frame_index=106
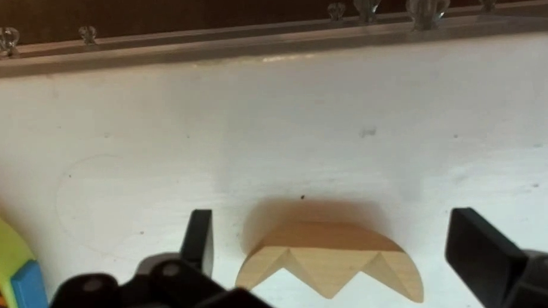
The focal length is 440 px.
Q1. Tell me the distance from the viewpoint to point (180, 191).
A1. 0.186 metres

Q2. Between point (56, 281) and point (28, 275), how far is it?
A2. 0.026 metres

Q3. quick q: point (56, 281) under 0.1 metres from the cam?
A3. No

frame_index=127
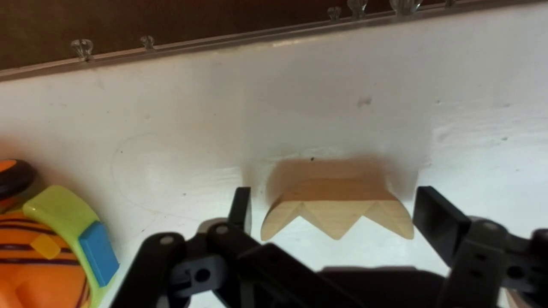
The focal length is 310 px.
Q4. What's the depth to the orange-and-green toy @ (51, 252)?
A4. 0.142 metres

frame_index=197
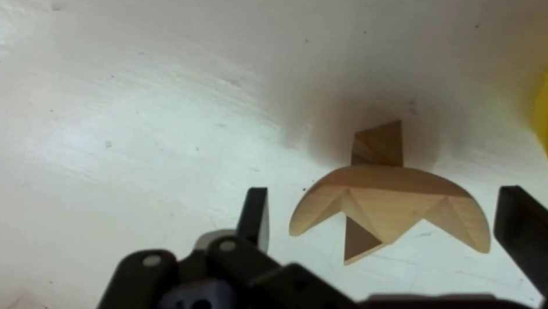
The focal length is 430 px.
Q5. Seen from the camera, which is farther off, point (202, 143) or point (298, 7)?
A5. Point (202, 143)

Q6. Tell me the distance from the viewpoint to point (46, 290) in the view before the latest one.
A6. 0.139 metres

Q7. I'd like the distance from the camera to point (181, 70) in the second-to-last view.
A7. 0.146 metres

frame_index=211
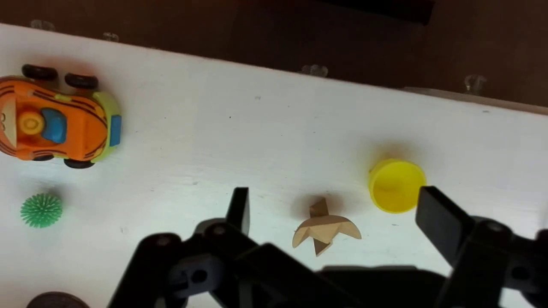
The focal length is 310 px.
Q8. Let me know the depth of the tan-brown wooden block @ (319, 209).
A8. 0.357 metres

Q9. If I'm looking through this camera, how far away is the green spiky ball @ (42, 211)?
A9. 0.351 metres

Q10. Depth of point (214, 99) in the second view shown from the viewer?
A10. 0.151 metres

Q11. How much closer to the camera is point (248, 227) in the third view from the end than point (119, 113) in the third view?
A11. 0.060 metres

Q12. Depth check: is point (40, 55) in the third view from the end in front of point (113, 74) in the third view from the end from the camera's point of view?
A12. No

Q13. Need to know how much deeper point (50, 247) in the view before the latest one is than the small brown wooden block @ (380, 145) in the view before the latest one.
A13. 0.069 metres

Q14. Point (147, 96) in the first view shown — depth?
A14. 0.172 metres

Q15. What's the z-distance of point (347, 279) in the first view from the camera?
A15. 0.179 metres

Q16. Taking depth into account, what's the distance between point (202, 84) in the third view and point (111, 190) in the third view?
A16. 0.076 metres

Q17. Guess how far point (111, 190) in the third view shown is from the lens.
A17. 0.221 metres

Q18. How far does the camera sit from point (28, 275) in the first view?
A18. 0.175 metres

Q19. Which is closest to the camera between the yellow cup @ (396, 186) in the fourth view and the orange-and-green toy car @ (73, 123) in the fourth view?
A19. The orange-and-green toy car

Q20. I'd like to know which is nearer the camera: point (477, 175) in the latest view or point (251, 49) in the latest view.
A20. Point (477, 175) in the latest view

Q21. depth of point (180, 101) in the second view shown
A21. 0.153 metres

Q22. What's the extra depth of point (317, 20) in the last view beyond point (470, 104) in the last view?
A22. 0.762 metres

